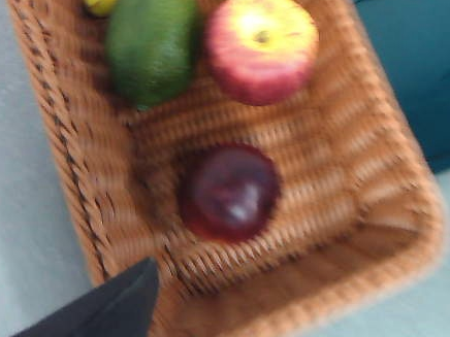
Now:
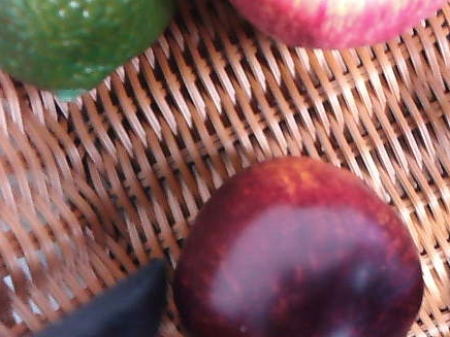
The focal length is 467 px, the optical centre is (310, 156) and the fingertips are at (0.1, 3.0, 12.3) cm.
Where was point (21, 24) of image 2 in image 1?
[138, 75]
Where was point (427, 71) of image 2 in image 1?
[303, 127]
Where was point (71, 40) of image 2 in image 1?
[154, 84]
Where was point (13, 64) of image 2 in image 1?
[128, 91]
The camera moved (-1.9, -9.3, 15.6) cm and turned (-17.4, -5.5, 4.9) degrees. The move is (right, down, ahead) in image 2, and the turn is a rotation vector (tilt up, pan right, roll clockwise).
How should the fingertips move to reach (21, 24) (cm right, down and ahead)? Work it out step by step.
In image 1: (138, 75)
Lens distortion: small
Without the rotation = (138, 75) rotated by (17.4, 5.5, -4.9) degrees = (160, -64)
Parallax in x = 160 - 21 = 139 px
Pixels from centre = 160 - 310 = -150 px
Depth = (focal length · move right - pixels from centre · move ahead) / parallax = (467 · (-1.9) - (-150) · 15.6) / 139 = (-887.3 - (-2340)) / 139 = 1452.7 / 139 = 10.5 cm
Right of the camera = (x - centre x) · depth / focal length = (21 - 310) · 10.5 / 467 = -6.5 cm
Down from the camera = (y - centre y) · depth / focal length = (24 - 156) · 10.5 / 467 = -3.0 cm
Offset = (right, down, depth) - fingertips = (-6.5, -3.0, 10.5) - (0.1, 3.0, 12.3) = (-6.6, -6.0, -1.8) cm
Between the fingers? no
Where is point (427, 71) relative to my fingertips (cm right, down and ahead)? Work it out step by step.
In image 1: (303, 127)
Lens distortion: small
Without the rotation = (303, 127) rotated by (17.4, 5.5, -4.9) degrees = (340, -24)
Parallax in y = -24 - 71 = -95 px
Pixels from centre = -24 - 156 = -180 px
Depth = (focal length · move down - pixels from centre · move ahead) / parallax = (467 · (-9.3) - (-180) · 15.6) / (-95) = (-4343.1 - (-2808)) / (-95) = -1535.1 / (-95) = 16.2 cm
Right of the camera = (x - centre x) · depth / focal length = (427 - 310) · 16.2 / 467 = 4.1 cm
Down from the camera = (y - centre y) · depth / focal length = (71 - 156) · 16.2 / 467 = -2.9 cm
Offset = (right, down, depth) - fingertips = (4.1, -2.9, 16.2) - (0.1, 3.0, 12.3) = (4.0, -5.9, 3.9) cm
Between the fingers? no
